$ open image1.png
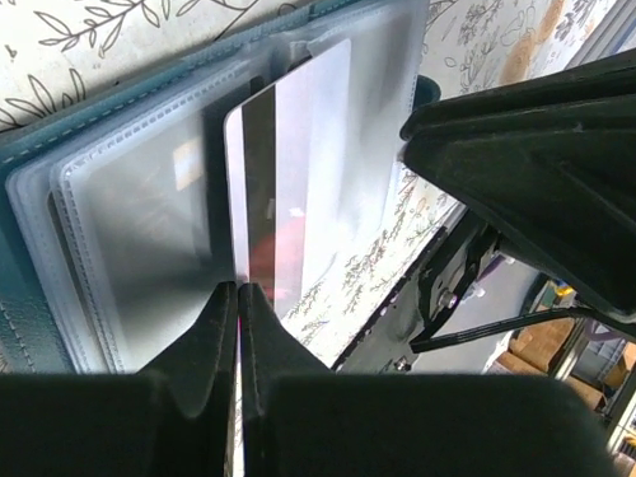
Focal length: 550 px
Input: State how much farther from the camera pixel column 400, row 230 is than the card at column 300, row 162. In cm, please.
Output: 13.1 cm.
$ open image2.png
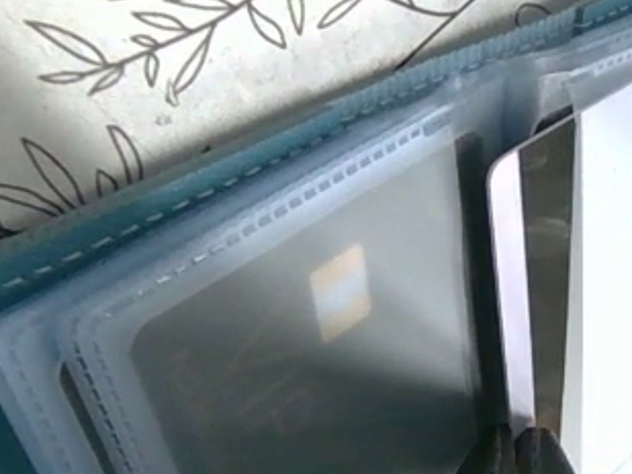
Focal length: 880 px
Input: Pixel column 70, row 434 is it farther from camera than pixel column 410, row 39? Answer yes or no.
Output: No.
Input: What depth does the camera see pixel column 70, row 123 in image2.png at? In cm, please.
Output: 9.6 cm.
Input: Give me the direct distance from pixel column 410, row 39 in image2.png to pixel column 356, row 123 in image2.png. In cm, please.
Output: 1.4 cm.
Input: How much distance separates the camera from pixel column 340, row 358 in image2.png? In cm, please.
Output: 11.4 cm.
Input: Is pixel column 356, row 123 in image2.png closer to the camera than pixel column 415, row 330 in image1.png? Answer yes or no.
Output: Yes.
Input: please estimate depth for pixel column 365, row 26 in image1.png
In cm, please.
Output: 15.3 cm.
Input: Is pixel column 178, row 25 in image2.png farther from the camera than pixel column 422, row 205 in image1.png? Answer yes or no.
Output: No.
